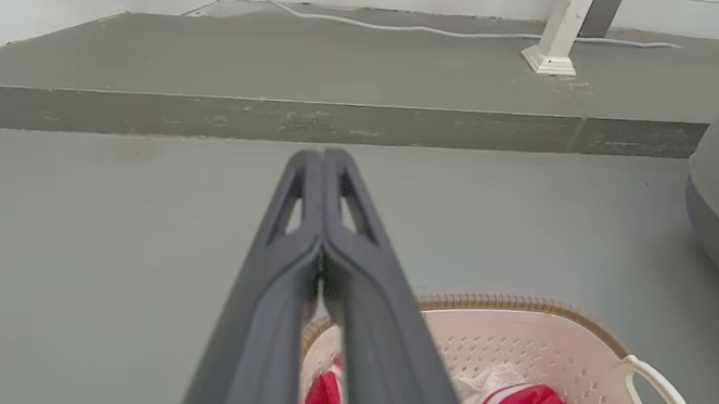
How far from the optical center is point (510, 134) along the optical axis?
2.785 ft

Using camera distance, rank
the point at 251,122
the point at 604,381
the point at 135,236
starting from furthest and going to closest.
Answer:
the point at 251,122 → the point at 135,236 → the point at 604,381

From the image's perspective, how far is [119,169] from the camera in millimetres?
708

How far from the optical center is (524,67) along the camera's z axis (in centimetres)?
93.1

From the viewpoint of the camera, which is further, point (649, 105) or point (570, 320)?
point (649, 105)

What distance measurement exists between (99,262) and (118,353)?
0.12 meters

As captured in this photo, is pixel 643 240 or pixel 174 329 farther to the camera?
pixel 643 240

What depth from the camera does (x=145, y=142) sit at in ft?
2.47

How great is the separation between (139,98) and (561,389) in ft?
2.03

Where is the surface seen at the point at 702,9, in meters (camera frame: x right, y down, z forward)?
(0.714, -0.403, 1.122)

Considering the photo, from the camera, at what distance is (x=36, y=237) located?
23.99 inches

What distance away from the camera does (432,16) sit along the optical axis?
1036 millimetres

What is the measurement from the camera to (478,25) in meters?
1.03

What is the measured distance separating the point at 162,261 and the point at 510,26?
2.624ft

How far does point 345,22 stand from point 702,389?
2.446ft

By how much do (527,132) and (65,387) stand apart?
70.8 centimetres

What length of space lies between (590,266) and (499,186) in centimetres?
16.1

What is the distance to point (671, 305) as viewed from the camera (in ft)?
2.30

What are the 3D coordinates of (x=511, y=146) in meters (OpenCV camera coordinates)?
(0.239, -0.090, 0.864)

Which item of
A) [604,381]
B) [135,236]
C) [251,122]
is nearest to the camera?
[604,381]

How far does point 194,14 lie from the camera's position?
2.988ft

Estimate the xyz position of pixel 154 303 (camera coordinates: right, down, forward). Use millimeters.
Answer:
(-227, 113, 582)

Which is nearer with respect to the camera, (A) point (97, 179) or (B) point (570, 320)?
(B) point (570, 320)
